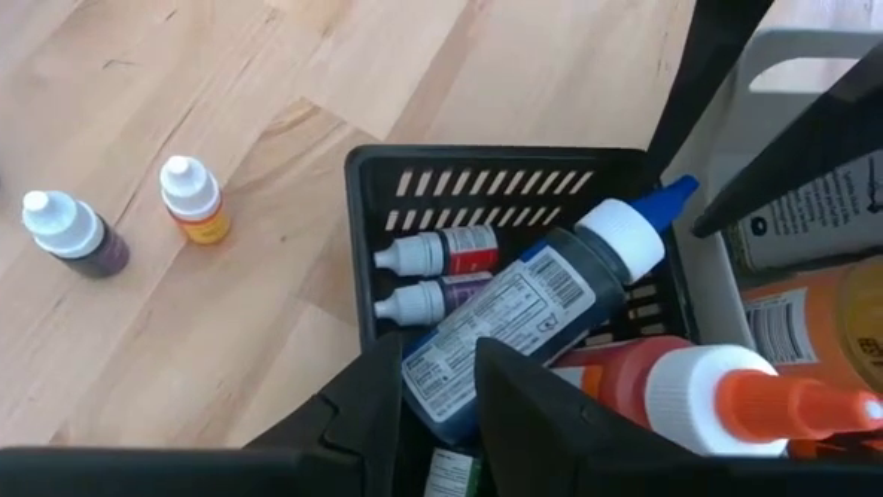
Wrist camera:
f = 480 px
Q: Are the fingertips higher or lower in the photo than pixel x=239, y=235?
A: Lower
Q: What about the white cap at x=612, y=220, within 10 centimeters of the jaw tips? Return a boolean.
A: True
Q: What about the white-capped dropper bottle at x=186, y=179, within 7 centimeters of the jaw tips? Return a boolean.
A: False
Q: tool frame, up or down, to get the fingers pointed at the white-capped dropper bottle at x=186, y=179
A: Up
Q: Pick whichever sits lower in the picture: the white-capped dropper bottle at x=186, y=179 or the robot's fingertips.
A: The robot's fingertips
